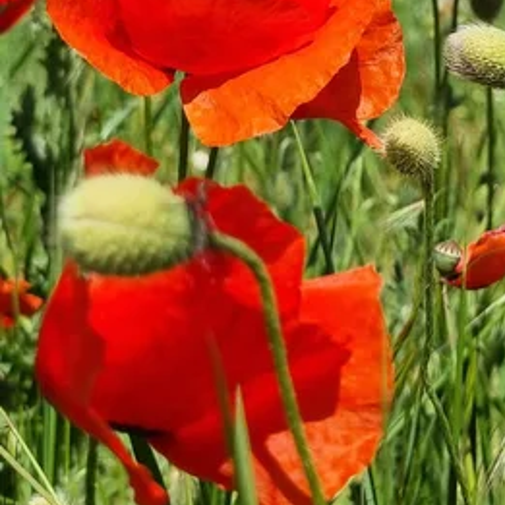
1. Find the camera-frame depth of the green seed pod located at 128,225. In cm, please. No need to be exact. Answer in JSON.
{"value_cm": 28}
